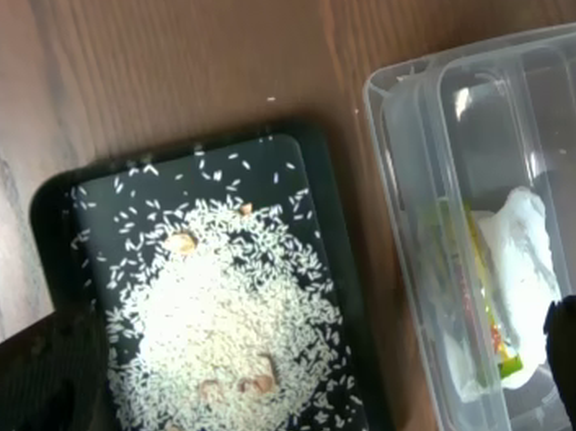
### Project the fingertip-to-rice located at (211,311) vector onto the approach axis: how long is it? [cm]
Close to 21 cm.

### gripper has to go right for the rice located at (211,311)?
no

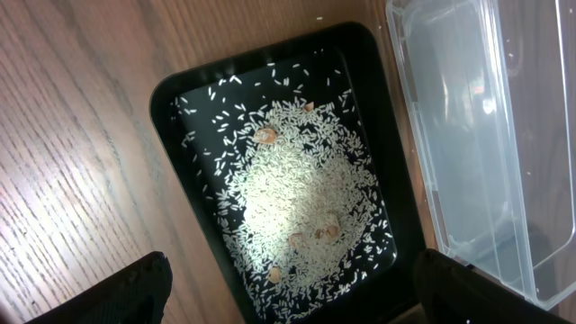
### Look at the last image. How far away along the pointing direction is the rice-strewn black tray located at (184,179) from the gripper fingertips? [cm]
Roughly 14 cm.

